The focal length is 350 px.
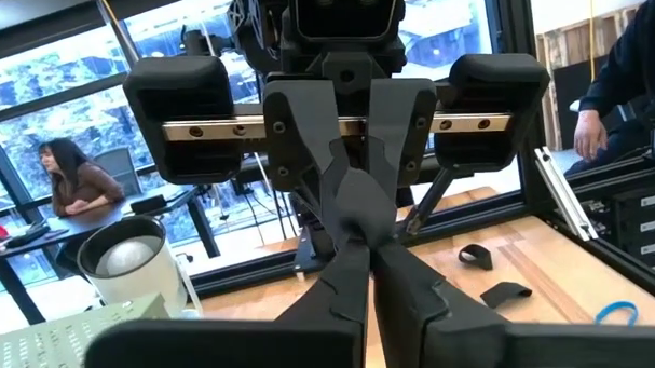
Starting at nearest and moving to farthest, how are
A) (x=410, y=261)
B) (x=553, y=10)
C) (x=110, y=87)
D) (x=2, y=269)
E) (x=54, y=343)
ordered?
1. (x=410, y=261)
2. (x=54, y=343)
3. (x=2, y=269)
4. (x=553, y=10)
5. (x=110, y=87)

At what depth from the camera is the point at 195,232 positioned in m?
2.387

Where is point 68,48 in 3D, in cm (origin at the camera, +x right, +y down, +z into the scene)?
(-215.7, -113.3, 295.3)

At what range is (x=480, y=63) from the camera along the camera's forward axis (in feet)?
0.516

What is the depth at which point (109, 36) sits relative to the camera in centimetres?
294.5

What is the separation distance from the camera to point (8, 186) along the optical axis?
3.242 m

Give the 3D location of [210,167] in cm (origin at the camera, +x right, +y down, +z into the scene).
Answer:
(-6.0, -0.8, 18.1)

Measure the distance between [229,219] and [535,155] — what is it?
2213mm

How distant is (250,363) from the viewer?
0.036 metres

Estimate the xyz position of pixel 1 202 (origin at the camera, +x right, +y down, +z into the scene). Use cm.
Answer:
(-301.9, 17.1, 327.8)

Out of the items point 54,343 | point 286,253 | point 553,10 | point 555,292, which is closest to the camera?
point 54,343

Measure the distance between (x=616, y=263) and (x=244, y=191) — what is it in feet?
3.109

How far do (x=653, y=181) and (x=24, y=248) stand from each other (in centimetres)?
252.6

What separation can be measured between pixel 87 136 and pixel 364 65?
368.7 cm

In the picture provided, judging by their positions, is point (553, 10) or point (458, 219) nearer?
point (458, 219)

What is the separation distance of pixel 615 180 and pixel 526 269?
26.7 centimetres

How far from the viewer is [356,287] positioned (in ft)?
0.230

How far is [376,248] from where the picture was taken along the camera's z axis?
94 millimetres

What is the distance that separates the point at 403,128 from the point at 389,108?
0.010 meters

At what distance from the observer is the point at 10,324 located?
98.65 inches

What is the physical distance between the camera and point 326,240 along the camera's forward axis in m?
0.592

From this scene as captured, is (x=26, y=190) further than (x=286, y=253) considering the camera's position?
Yes

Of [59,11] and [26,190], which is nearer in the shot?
[59,11]
